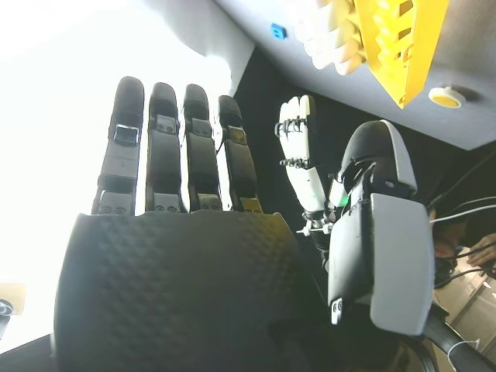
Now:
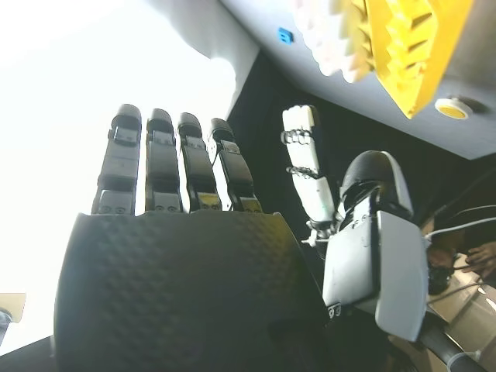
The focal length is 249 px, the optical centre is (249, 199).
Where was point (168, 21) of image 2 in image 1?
[162, 20]
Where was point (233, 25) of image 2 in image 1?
[227, 22]
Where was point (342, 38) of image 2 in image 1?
[331, 29]
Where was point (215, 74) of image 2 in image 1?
[210, 71]
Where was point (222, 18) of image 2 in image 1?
[215, 16]
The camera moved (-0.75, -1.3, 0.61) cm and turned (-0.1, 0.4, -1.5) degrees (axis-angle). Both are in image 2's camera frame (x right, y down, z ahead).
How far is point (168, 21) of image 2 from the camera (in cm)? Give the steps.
Match in image 1: (162, 20)
Lens distortion: too large to triangulate
Estimated depth ≈ 45.7 cm
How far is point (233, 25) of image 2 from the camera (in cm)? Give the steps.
Match in image 1: (227, 22)
Lens distortion: too large to triangulate
Estimated depth ≈ 57.6 cm
